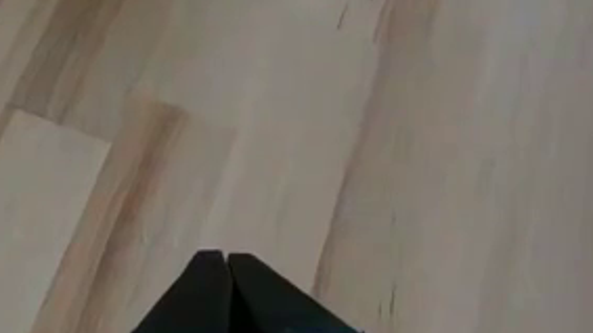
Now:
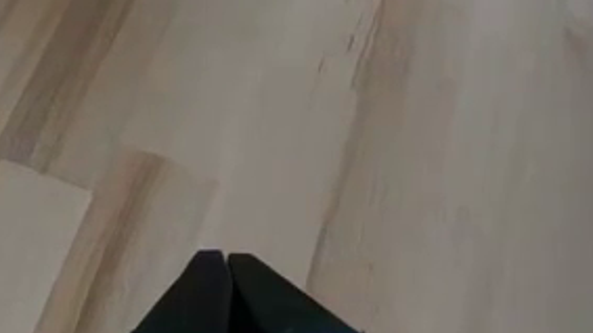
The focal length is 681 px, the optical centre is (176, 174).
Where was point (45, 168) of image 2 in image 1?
[62, 117]
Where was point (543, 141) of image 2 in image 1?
[573, 92]
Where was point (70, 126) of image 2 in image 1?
[87, 76]
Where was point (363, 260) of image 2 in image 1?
[386, 213]
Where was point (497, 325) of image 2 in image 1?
[523, 279]
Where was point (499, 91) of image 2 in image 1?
[528, 41]
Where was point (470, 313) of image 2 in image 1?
[495, 266]
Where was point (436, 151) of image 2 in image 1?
[462, 103]
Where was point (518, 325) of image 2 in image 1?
[544, 279]
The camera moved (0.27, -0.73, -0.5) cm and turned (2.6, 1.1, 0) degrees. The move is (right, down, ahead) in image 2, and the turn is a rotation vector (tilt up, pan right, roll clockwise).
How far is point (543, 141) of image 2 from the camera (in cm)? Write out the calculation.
Same point in image 1: (573, 92)
Lens distortion: small
Corrected for the turn = (573, 92) rotated by (-2.6, -1.1, 0) degrees = (554, 124)
Parallax in y = 124 - 141 = -17 px
Pixels from centre = 124 - 174 = -50 px
Depth = (focal length · move down - pixels from centre · move ahead) / parallax = (681 · (-0.73) - (-50) · (-0.5)) / (-17) = (-497.13 - 25) / (-17) = -522.13 / (-17) = 30.7 cm
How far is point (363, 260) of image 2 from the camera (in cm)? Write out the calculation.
Same point in image 1: (386, 213)
Lens distortion: small
Corrected for the turn = (386, 213) rotated by (-2.6, -1.1, 0) degrees = (372, 244)
Parallax in y = 244 - 260 = -16 px
Pixels from centre = 244 - 174 = 70 px
Depth = (focal length · move down - pixels from centre · move ahead) / parallax = (681 · (-0.73) - 70 · (-0.5)) / (-16) = (-497.13 - (-35)) / (-16) = -462.13 / (-16) = 28.9 cm
